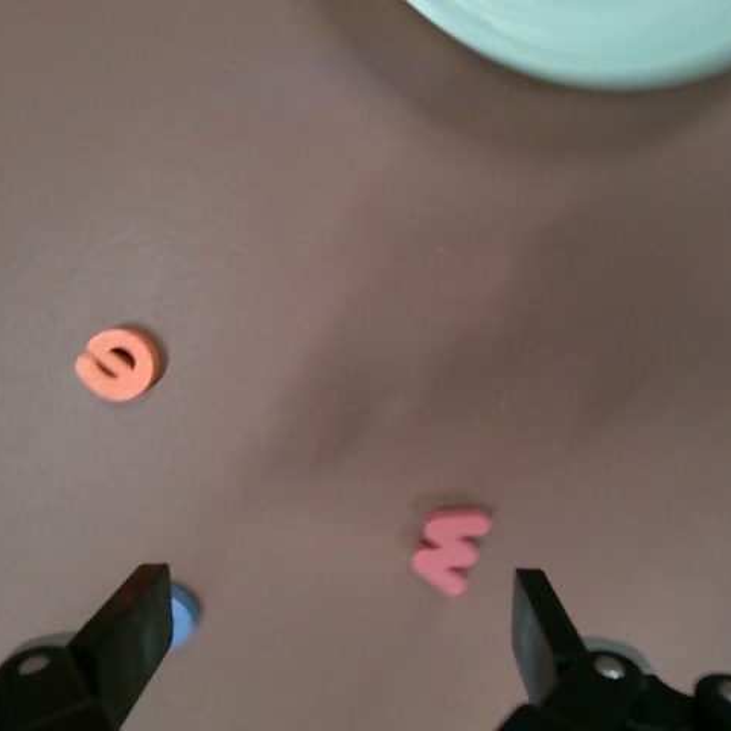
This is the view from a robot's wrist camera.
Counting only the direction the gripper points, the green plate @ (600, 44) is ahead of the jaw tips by five centimetres.
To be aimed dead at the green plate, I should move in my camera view up.
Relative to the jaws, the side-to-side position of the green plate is eight centimetres right.
